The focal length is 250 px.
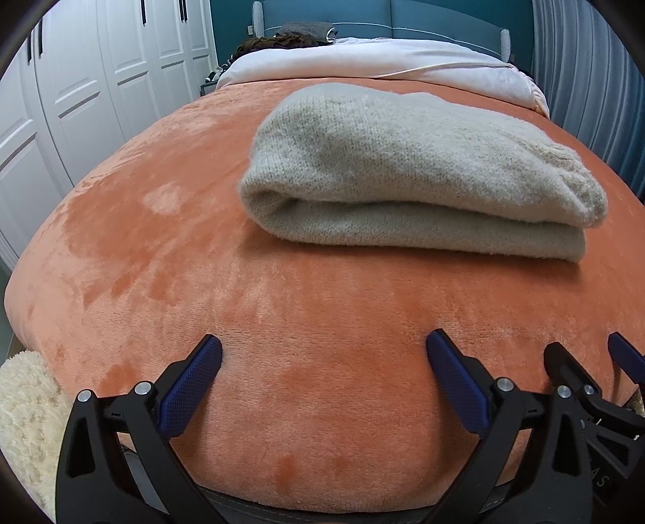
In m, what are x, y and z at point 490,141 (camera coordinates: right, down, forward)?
(0.090, -0.065, 0.099)

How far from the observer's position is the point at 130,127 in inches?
34.12

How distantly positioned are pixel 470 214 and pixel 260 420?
5.57 inches

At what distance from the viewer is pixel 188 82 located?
1.224 metres

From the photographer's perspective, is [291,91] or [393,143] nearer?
[393,143]

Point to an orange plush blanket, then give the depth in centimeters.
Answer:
(169,258), 13.6 centimeters

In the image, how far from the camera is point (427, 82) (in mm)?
745

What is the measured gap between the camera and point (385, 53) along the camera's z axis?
2.260ft

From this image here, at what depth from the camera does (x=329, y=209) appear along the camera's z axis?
0.127m

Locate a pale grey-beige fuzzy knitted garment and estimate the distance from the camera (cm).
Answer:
(403, 161), 10.2 cm

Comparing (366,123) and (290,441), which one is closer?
(290,441)

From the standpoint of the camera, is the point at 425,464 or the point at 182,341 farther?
the point at 182,341

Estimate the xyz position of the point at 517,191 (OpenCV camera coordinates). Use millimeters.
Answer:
(103, -38, 98)

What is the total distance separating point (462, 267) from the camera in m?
0.126

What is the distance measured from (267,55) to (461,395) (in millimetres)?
1148

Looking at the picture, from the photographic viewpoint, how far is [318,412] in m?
0.080

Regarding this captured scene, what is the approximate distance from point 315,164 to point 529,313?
0.141m

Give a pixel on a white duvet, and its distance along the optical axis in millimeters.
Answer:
[363, 61], 698 millimeters

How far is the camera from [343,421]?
0.078 meters
